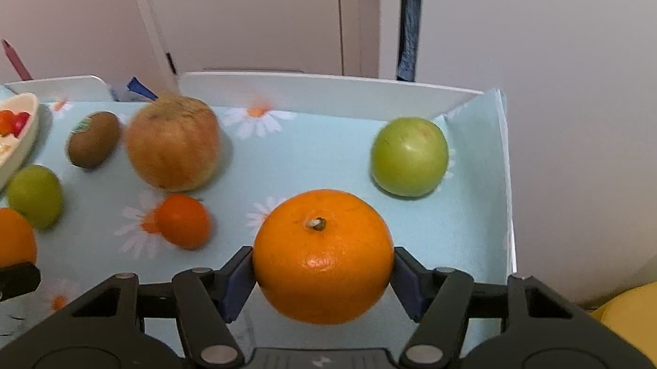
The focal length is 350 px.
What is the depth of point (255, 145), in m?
0.280
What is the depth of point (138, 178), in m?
0.267
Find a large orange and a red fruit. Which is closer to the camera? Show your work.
Large orange: pixel (324, 249), depth ≈ 11.4 cm
Red fruit: pixel (23, 116), depth ≈ 31.6 cm
Comparison: 11.4 < 31.6
Closer to the camera: large orange
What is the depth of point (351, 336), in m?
0.177
